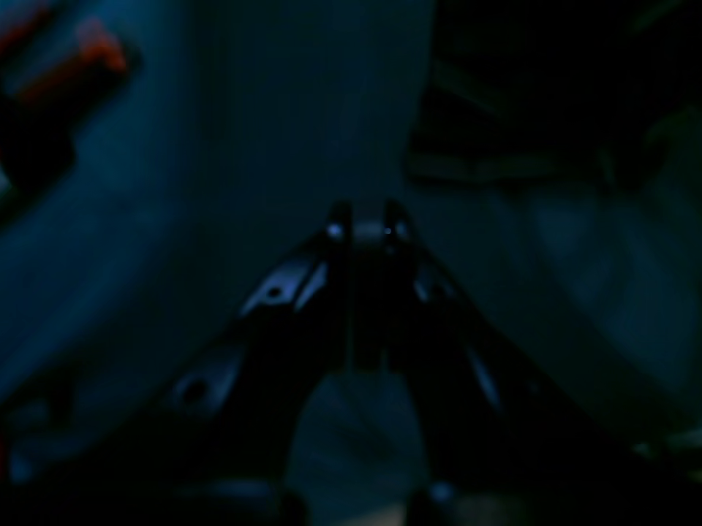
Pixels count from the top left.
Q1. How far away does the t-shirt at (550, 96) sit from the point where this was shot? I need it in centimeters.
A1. Around 24.0 centimeters.

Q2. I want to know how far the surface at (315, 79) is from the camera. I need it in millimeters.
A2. Around 284 millimeters.

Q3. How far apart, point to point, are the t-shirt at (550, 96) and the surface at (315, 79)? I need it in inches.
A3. Around 6.2 inches.

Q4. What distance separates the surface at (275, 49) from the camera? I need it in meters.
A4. Around 0.294 meters.

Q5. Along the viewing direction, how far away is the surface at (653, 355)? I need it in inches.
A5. Around 8.3 inches.

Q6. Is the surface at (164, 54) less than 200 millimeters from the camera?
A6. No.

